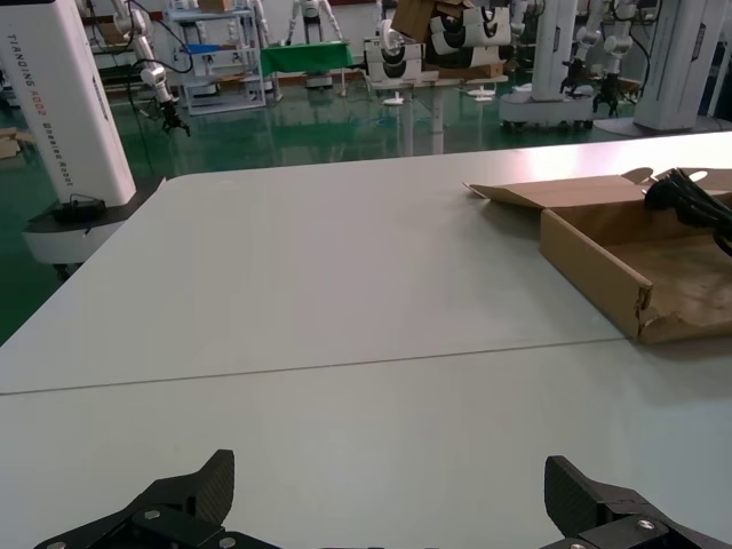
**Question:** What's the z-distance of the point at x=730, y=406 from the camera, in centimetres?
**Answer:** Roughly 29.6 cm from the viewpoint.

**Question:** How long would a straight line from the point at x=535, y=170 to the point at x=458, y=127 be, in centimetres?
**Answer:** Close to 327.1 cm.

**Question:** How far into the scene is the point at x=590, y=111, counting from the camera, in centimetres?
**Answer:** About 344.3 cm from the camera.

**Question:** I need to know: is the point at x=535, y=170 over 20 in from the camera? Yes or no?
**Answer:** yes

